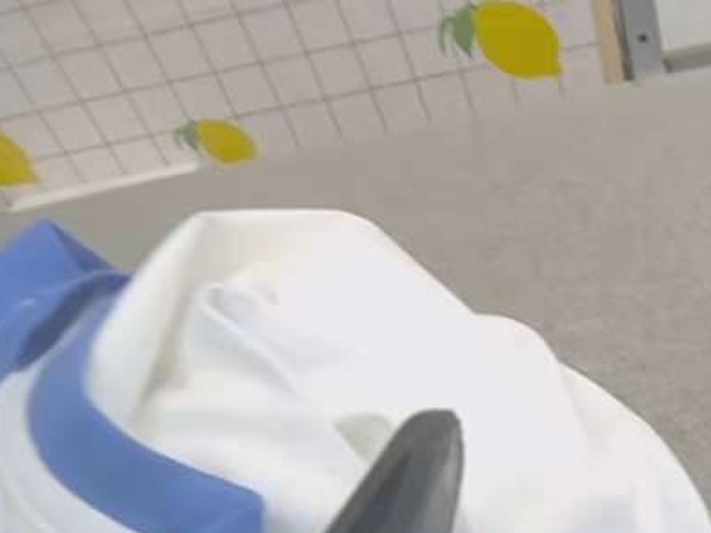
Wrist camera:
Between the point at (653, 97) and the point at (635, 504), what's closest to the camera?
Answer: the point at (635, 504)
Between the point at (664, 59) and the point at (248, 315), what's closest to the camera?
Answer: the point at (248, 315)
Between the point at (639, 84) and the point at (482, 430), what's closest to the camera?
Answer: the point at (482, 430)
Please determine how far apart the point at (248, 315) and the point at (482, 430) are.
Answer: 7.2 cm
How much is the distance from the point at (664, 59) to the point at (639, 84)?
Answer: 70.1 cm
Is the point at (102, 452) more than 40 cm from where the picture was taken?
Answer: nope
